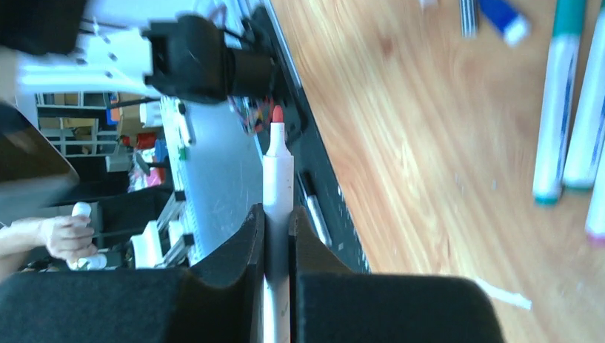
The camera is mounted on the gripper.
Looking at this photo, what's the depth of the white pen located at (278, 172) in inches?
5.1
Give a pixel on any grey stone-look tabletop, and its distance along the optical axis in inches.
no grey stone-look tabletop in view
